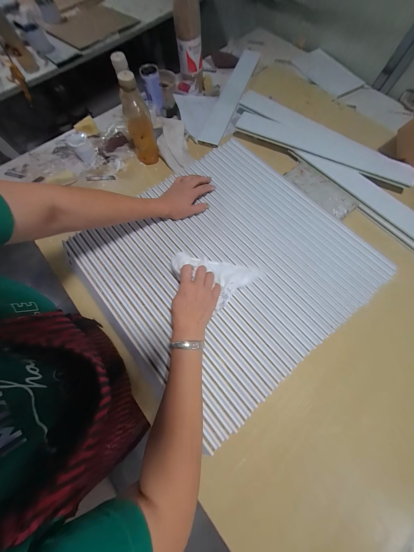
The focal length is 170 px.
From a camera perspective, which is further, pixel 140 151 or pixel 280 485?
pixel 140 151

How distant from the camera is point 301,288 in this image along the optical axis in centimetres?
40.2

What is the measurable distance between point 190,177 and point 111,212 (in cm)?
23.8

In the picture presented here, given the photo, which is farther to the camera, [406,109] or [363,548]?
[406,109]

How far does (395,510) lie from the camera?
331 mm

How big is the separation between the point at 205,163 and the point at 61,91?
1042 mm

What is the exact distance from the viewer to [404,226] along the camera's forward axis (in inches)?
19.29

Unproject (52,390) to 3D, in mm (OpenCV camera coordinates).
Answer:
(-161, 120, 182)

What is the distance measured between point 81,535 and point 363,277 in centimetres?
57.6

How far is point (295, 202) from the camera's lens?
0.465 m

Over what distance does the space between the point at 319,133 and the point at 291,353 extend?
700 mm

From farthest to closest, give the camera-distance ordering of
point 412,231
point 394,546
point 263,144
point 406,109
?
point 406,109, point 263,144, point 412,231, point 394,546

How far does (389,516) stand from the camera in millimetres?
331

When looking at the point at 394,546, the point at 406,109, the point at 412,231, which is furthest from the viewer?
the point at 406,109

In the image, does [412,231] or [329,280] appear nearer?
[329,280]

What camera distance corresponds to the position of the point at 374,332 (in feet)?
1.395

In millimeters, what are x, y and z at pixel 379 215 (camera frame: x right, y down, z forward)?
(491, -171, 495)

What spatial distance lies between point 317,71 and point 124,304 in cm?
140.8

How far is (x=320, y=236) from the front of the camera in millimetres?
437

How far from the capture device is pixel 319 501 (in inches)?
13.37

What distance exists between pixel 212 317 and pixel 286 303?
0.557 feet

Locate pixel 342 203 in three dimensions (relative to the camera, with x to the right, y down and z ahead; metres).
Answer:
(0.367, -0.194, 0.469)

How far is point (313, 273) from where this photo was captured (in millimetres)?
412
